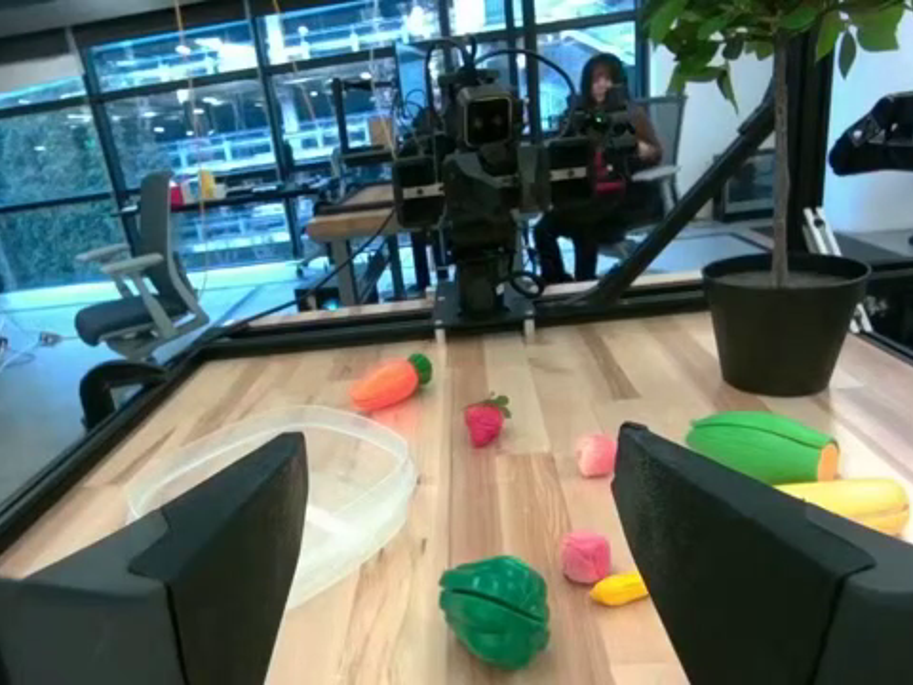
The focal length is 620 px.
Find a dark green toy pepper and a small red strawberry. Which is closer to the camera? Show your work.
Dark green toy pepper: pixel (495, 592), depth ≈ 28.5 cm
Small red strawberry: pixel (487, 415), depth ≈ 49.8 cm
Depths: 28.5 < 49.8
Closer: dark green toy pepper
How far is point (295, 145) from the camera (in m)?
4.468
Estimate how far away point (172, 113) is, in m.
4.415
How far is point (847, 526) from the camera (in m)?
0.069
